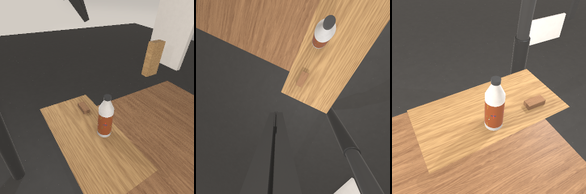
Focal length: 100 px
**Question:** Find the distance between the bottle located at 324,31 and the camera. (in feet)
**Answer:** 1.0ft

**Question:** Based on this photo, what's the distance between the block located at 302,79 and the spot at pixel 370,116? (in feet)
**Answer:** 3.8ft

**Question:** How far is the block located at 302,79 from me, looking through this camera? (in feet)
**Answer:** 1.6ft

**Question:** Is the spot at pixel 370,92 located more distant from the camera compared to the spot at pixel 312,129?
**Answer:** No

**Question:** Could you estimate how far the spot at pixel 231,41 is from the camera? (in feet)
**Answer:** 1.7ft

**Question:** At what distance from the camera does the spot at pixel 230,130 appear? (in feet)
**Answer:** 5.1ft

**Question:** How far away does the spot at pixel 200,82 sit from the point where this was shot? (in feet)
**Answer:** 4.5ft

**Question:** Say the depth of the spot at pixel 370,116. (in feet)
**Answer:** 4.0ft

